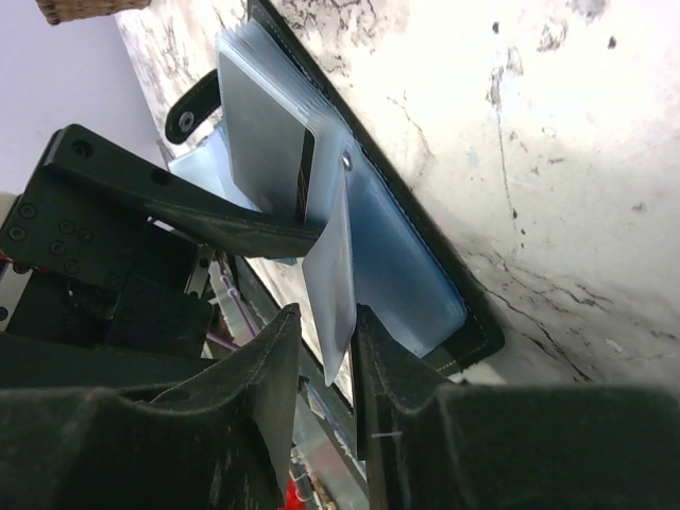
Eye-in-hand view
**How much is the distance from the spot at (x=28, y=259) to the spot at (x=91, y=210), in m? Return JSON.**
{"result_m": 0.033}

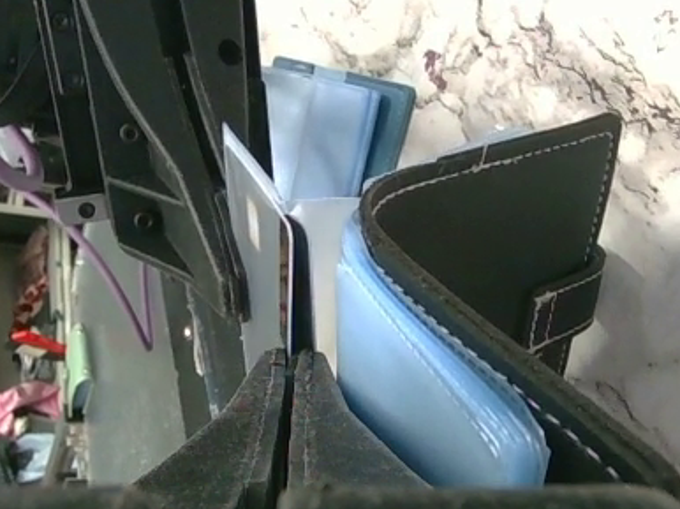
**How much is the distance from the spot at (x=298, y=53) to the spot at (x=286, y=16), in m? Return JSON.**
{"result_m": 0.039}

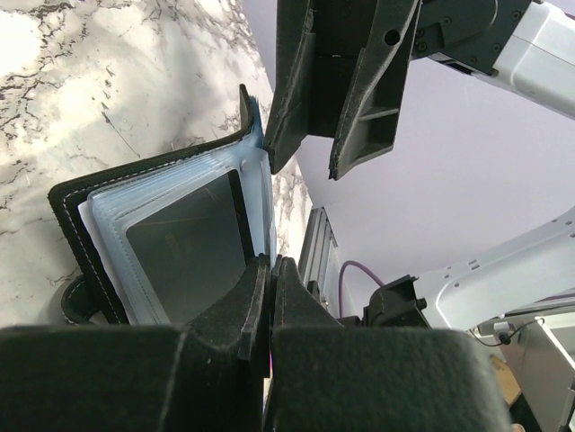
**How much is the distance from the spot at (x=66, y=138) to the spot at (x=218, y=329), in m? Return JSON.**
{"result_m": 0.147}

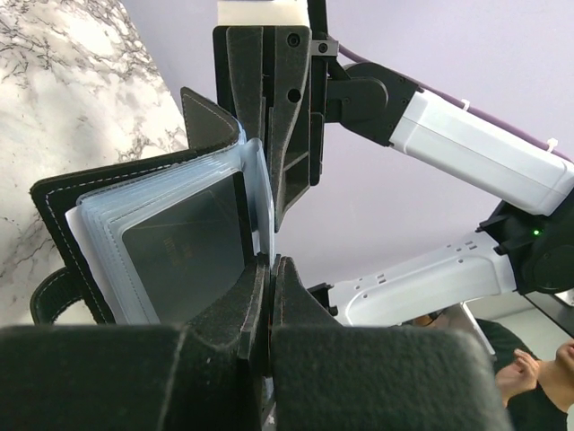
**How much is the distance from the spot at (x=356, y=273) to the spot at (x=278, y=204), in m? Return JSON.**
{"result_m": 0.620}

